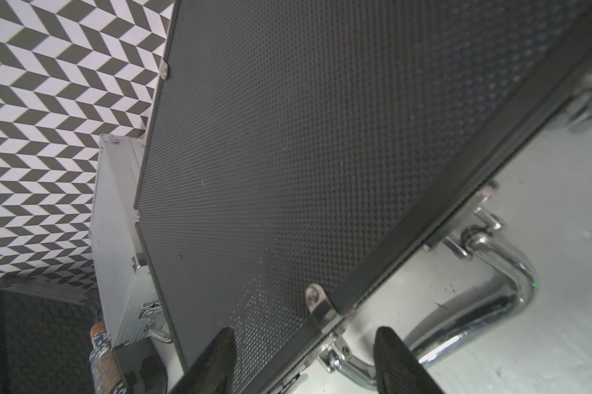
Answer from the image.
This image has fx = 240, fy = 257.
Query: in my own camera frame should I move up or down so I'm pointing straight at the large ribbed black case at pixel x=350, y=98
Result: up
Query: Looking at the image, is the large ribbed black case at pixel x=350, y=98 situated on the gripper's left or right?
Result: right
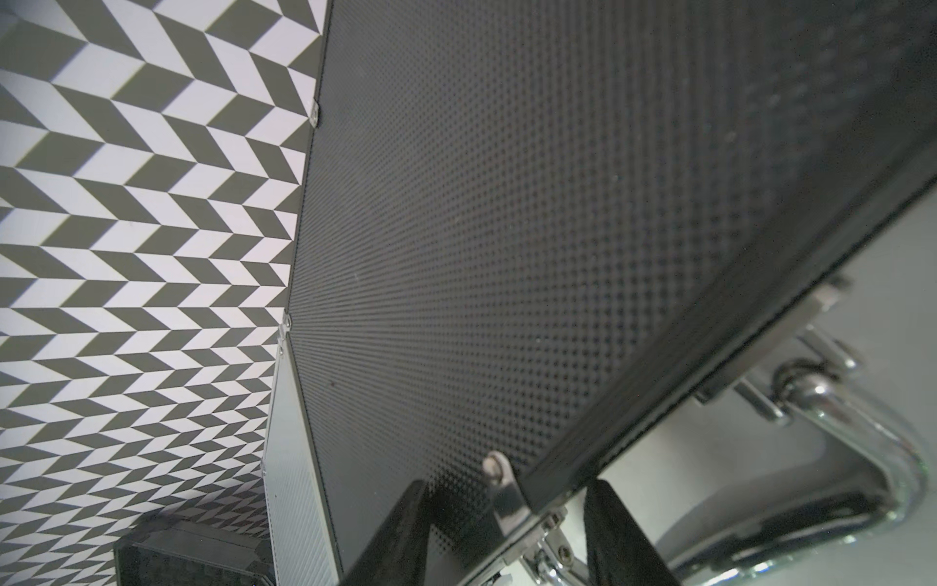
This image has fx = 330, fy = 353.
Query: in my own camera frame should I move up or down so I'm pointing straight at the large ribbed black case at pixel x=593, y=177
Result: up
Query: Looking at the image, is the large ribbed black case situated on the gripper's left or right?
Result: right
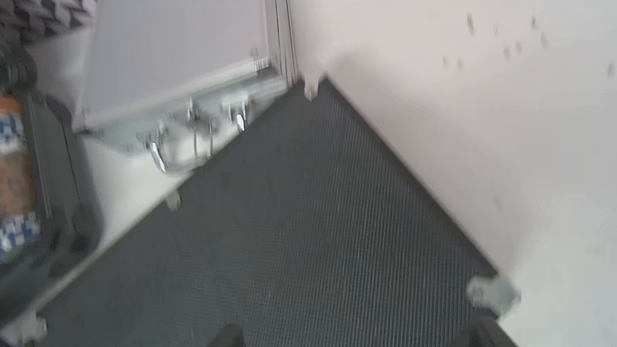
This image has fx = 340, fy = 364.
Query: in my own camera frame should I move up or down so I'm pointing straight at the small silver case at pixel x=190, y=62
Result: up
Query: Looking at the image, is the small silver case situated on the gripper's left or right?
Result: left
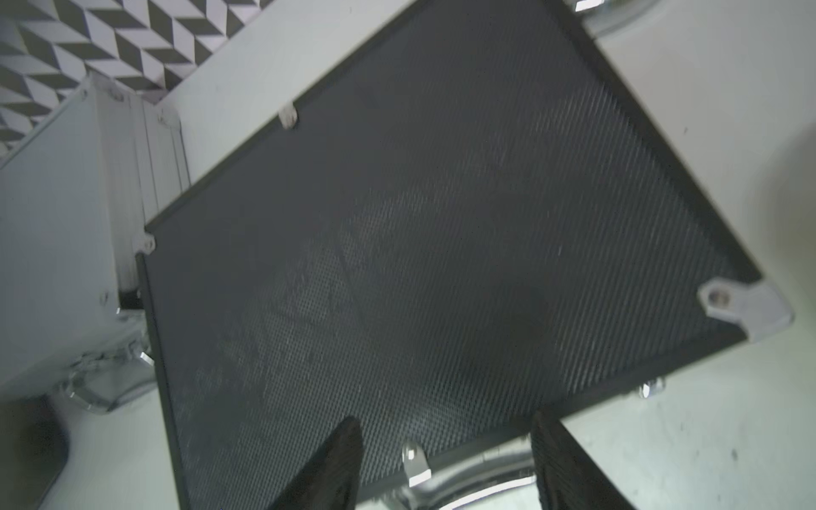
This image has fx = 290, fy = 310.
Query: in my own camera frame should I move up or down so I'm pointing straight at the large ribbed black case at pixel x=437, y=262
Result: up
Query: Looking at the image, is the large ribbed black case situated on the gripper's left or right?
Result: right
